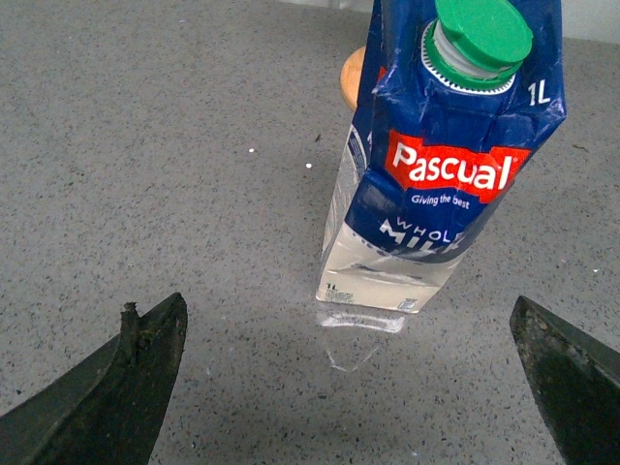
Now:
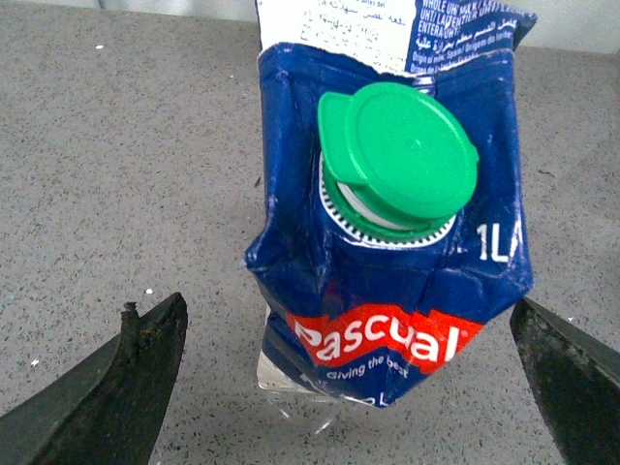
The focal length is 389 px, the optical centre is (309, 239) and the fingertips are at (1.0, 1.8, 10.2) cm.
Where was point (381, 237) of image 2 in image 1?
[464, 84]
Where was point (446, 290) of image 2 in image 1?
[504, 129]
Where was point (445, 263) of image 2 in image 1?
[504, 111]
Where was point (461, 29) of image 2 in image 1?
out of view
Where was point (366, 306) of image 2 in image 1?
[445, 147]
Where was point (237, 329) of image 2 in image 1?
[298, 253]
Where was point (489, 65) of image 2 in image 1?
out of view
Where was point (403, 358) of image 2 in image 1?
[467, 193]
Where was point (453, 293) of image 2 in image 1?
[509, 130]
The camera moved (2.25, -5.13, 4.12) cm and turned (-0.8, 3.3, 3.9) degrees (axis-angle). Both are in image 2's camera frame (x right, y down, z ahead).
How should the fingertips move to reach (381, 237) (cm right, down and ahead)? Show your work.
Same point in image 1: (464, 84)
Lens distortion: small
Without the rotation = (464, 84) rotated by (0.8, -3.3, -3.9) degrees = (429, 72)
Shift in y = 72 - 237 = -165 px
Pixels from centre = 72 - 239 = -167 px
Depth = (focal length * move down - pixels from centre * move ahead) / shift = (389 * (-5.13) - (-167) * 4.12) / (-165) = (-1995.57 - (-688.04)) / (-165) = -1307.53 / (-165) = 7.9 cm
Right of the camera = (x - centre x) * depth / focal length = (381 - 309) * 7.9 / 389 = 1.5 cm
Down from the camera = (y - centre y) * depth / focal length = (237 - 239) * 7.9 / 389 = 0.0 cm
Offset = (right, down, depth) - fingertips = (1.5, 0.0, 7.9) - (1.0, 1.8, 10.2) = (0.5, -1.8, -2.3) cm
If I closed now, would that point be between the fingertips? no
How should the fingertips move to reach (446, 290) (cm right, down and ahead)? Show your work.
Same point in image 1: (504, 129)
Lens distortion: small
Without the rotation = (504, 129) rotated by (0.8, -3.3, -3.9) degrees = (470, 114)
Shift in y = 114 - 290 = -176 px
Pixels from centre = 114 - 239 = -125 px
Depth = (focal length * move down - pixels from centre * move ahead) / shift = (389 * (-5.13) - (-125) * 4.12) / (-176) = (-1995.57 - (-515)) / (-176) = -1480.57 / (-176) = 8.4 cm
Right of the camera = (x - centre x) * depth / focal length = (446 - 309) * 8.4 / 389 = 3.0 cm
Down from the camera = (y - centre y) * depth / focal length = (290 - 239) * 8.4 / 389 = 1.1 cm
Offset = (right, down, depth) - fingertips = (3.0, 1.1, 8.4) - (1.0, 1.8, 10.2) = (2.0, -0.7, -1.8) cm
If I closed now, would that point be between the fingertips? maybe
